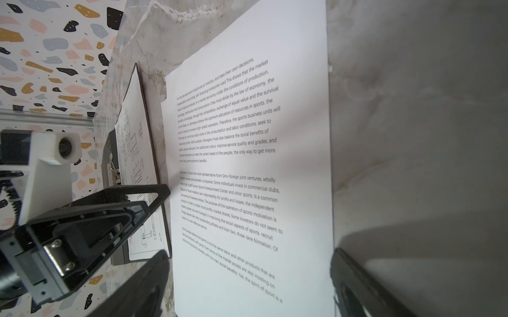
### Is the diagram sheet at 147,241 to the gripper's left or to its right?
Left.

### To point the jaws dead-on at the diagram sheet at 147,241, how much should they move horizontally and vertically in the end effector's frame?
Left 6.8 in, then down 6.6 in.

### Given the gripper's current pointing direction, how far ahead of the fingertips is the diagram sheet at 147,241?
Approximately 5.8 in.

